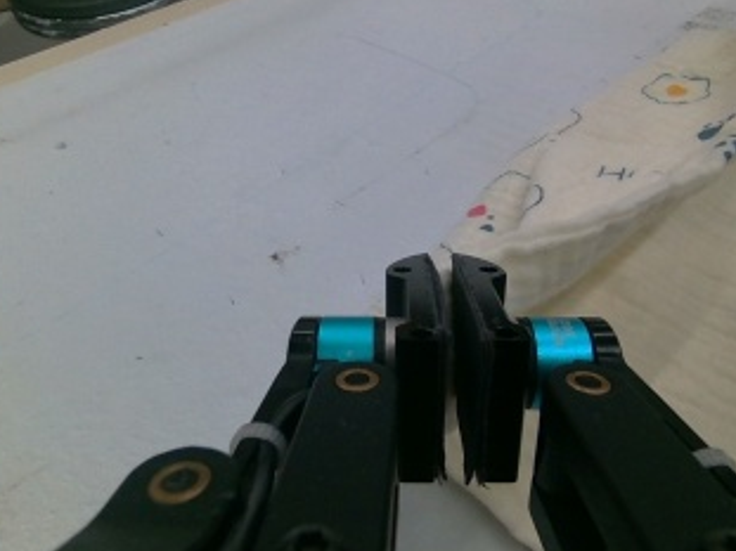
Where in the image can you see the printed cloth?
(625, 169)

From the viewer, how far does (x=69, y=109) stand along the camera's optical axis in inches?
12.19

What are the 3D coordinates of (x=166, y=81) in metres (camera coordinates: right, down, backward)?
(-0.125, -0.122, -0.326)

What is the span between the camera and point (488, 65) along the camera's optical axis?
1.056 ft

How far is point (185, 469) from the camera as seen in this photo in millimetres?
58

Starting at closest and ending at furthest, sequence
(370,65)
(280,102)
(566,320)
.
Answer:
(566,320)
(280,102)
(370,65)

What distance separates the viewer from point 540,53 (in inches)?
13.00

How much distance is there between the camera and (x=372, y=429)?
0.061 metres

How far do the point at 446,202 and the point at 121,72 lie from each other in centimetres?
24.0

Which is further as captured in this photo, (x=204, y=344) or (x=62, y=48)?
(x=62, y=48)

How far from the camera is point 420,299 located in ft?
0.304

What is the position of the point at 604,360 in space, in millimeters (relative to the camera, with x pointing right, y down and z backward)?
(37, 13, -78)

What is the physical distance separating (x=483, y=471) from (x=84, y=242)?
0.214 meters

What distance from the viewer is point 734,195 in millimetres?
231

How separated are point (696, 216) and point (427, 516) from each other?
179mm

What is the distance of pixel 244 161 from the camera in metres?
0.266

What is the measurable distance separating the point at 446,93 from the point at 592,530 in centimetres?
27.6

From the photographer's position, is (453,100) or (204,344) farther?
(453,100)
